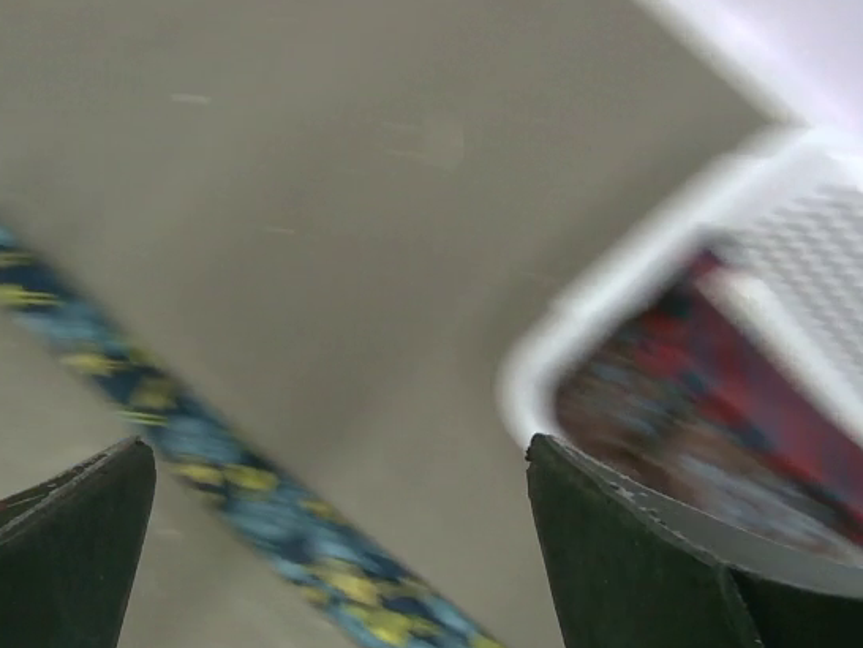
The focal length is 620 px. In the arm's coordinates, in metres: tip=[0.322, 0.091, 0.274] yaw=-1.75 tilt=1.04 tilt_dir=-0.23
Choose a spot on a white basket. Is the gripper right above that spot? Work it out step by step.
White basket: pixel (776, 184)
Where the gripper would land: (306, 464)
Gap right in the image ≈ 0.254 m
Gap up in the image ≈ 0.155 m
Image right, in the arm's axes = (cos(yaw), sin(yaw)) = (cos(-1.75), sin(-1.75)) = (-0.178, -0.984)
Image up, in the arm's axes = (-sin(yaw), cos(yaw)) = (0.984, -0.178)
Move = gap right × image right + gap up × image up = 0.254 × (-0.178, -0.984) + 0.155 × (0.984, -0.178) = (0.107, -0.278) m
New position = tip + move = (0.322, 0.091) + (0.107, -0.278) = (0.429, -0.187) m
Length of the move = √(0.107² + (-0.278)²) = 0.298 m
Lined up (within 0.02 m)? 0.298 ≥ 0.02, so no
